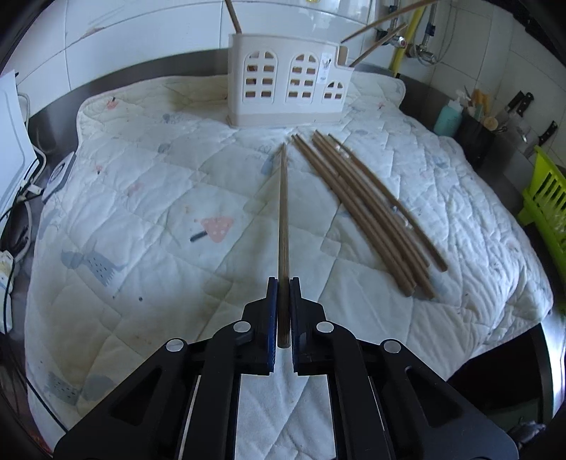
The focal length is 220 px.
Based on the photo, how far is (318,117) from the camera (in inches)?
12.45

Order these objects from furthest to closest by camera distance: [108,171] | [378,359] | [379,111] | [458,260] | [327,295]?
[379,111] → [108,171] → [458,260] → [327,295] → [378,359]

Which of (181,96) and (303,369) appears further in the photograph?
(181,96)

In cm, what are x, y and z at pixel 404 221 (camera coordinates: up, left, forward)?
(0.7, -12.5, 20.5)

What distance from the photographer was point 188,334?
116 mm

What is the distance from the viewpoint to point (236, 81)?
0.235m

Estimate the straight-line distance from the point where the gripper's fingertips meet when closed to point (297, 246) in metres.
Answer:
0.046

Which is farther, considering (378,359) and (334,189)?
(334,189)

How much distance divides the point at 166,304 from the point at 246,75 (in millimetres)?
273

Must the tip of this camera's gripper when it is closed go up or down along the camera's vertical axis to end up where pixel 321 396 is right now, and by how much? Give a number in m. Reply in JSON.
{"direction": "down", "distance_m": 0.066}

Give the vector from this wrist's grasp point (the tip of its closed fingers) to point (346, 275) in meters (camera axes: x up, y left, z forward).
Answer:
(-0.001, -0.047, 0.028)

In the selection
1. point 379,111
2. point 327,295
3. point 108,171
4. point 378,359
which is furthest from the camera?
point 379,111

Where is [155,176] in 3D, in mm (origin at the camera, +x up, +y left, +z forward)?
(58, 142, 205)

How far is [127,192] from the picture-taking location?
18.5 centimetres

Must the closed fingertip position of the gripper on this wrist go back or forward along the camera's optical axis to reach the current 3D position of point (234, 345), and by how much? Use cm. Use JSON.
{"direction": "back", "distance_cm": 6.4}

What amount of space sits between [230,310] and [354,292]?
8.8 cm

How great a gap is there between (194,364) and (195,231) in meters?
0.120

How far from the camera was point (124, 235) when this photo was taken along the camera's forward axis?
0.152 metres

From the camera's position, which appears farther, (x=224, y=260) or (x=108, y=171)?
(x=108, y=171)

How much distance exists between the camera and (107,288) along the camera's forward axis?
12.0 cm

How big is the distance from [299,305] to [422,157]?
35.5 cm

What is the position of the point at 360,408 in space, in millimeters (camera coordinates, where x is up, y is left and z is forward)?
(-47, -20, 40)

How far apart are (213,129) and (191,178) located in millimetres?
115

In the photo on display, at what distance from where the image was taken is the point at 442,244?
0.625 feet

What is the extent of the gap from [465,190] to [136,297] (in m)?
0.450

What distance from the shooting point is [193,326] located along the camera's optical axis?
120 millimetres

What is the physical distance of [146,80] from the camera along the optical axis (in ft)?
0.870
